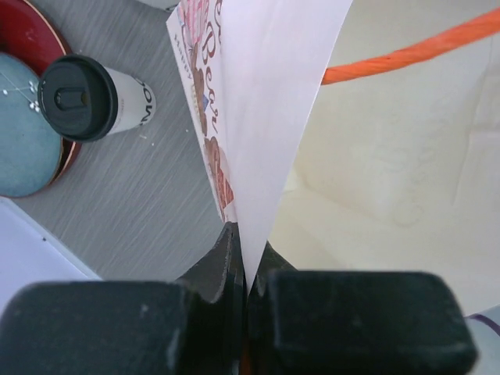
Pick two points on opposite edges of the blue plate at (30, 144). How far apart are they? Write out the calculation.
Real span ≈ 17.9 cm
Edge pixels: (31, 70), (31, 194)
Span in pixels = 194 - 70 = 124 px
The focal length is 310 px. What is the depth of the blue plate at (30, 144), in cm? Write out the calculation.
Distance = focal length · real span / span in pixels = 310 · 17.9 / 124 = 44.8 cm
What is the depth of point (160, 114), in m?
0.416
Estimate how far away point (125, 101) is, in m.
0.331
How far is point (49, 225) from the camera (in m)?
0.507
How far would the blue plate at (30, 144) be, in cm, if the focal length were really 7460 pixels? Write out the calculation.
Distance = focal length · real span / span in pixels = 7460 · 17.9 / 124 = 1076.9 cm
